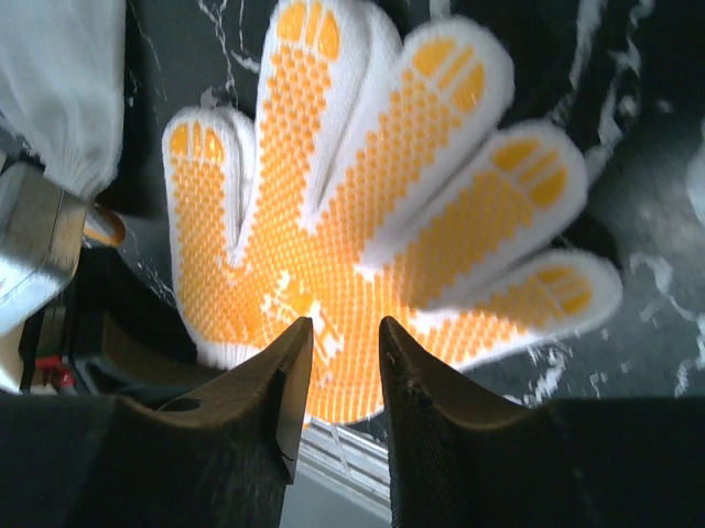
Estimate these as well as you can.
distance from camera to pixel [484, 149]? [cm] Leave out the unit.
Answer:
11.5
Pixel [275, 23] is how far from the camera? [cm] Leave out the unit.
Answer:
13.2
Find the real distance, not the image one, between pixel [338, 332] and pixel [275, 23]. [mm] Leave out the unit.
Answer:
116
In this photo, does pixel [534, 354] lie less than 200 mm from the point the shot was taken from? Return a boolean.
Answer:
True
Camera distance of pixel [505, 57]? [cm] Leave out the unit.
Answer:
10.4
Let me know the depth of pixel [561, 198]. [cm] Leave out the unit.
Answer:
10.8
